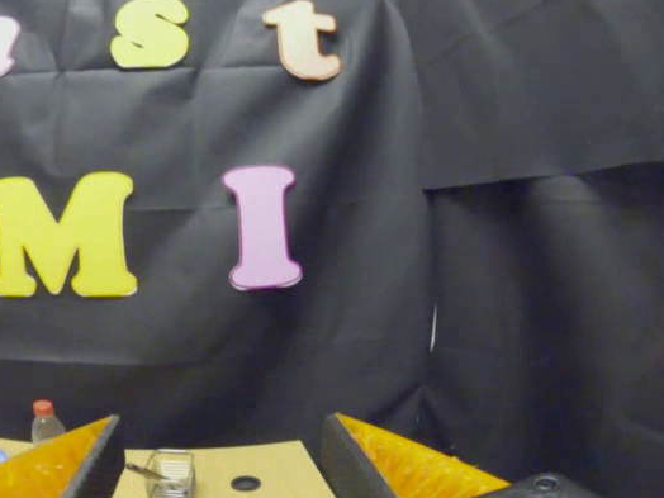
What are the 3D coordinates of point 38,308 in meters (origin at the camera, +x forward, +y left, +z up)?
(0.740, 0.650, -0.162)

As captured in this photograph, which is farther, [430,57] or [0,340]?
[430,57]

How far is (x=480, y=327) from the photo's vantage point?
871 millimetres

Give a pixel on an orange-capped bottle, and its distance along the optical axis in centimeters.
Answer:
[46,422], 46.6 centimeters

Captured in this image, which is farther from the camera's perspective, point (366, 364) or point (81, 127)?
point (366, 364)

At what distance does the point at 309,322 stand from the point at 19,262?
0.713m

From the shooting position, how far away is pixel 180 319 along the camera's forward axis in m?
0.859

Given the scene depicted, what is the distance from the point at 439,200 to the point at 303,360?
56.4 cm

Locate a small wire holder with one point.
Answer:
(171, 479)

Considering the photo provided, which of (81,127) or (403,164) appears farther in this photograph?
(403,164)

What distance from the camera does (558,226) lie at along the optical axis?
680 mm

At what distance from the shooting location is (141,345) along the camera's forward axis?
827 millimetres

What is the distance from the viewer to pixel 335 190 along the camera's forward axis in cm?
97.7

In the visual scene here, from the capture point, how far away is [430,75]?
973 millimetres

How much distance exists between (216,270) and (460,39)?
872 millimetres

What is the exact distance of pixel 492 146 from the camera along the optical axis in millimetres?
818

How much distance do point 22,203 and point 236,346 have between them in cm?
63.8

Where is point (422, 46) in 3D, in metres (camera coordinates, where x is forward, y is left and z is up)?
(0.978, -0.287, 0.624)

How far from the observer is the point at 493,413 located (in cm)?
79.6
